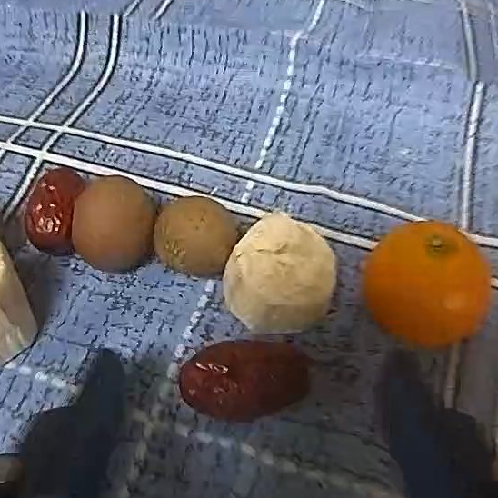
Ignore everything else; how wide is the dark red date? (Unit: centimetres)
2.0 cm
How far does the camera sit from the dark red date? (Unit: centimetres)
12.3 cm
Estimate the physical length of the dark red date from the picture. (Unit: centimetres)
3.1 cm
